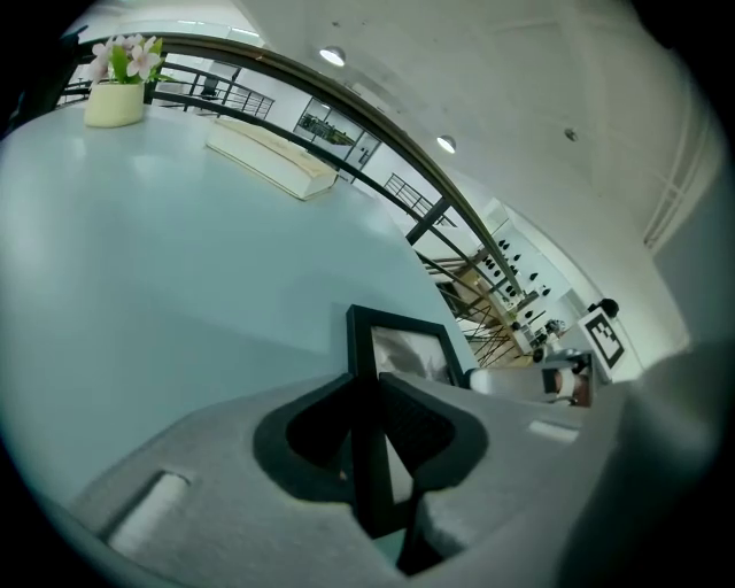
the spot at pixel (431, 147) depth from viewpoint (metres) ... 4.17
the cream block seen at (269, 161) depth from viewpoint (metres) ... 0.20
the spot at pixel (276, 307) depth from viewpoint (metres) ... 0.11
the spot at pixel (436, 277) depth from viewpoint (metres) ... 3.52
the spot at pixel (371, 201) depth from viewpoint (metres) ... 0.53
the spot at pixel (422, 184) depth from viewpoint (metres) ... 4.95
